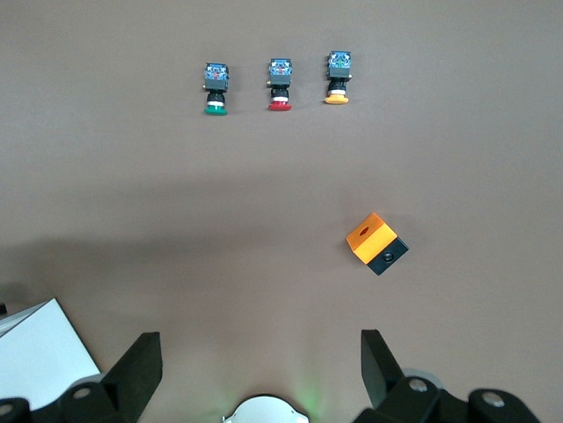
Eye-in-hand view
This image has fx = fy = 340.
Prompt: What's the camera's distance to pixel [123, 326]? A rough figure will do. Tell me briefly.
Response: Close to 692 mm.

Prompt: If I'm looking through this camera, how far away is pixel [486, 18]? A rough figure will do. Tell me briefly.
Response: Close to 548 mm.

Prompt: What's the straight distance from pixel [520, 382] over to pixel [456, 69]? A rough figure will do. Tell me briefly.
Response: About 663 mm, straight-line.

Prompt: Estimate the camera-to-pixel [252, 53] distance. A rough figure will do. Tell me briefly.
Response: Close to 564 mm.

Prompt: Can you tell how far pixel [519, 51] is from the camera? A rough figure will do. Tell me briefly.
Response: 561 mm or so.

